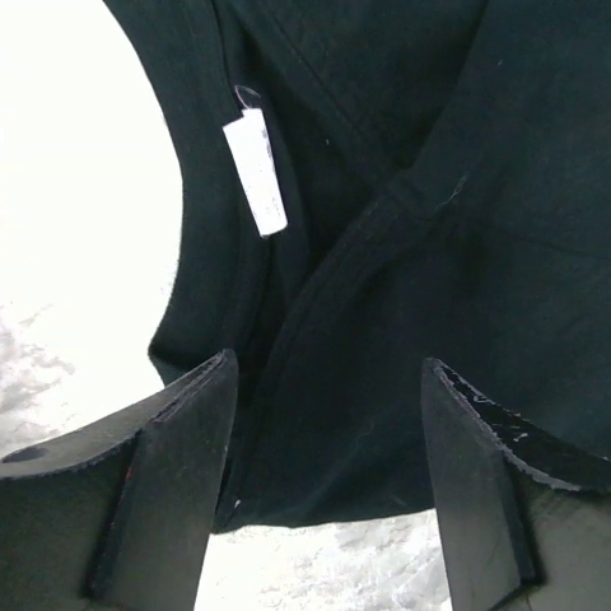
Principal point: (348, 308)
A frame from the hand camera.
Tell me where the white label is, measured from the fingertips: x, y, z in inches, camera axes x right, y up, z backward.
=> (-0.8, 2.5, 0.6)
